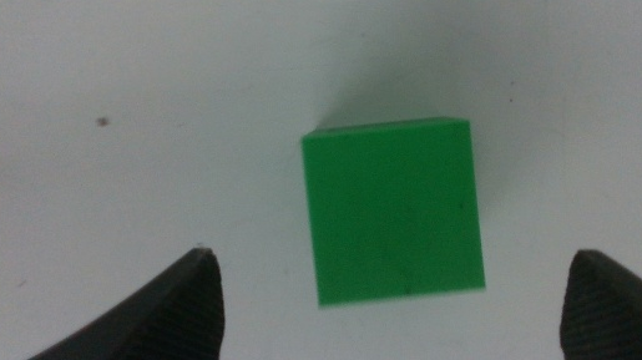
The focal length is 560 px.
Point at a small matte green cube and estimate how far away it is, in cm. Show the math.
Pixel: (389, 171)
Opposite edges: (384, 124), (402, 295)
Span in pixels = sqrt((402 - 384)**2 + (295 - 124)**2) = 172 px
Real span ~ 5.0 cm
Distance from the camera = focal length * real span / span in pixels = 560 * 5.0 / 172 = 16.3 cm
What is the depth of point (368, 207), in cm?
16.4
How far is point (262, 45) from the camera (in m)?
0.207
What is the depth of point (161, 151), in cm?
20.9
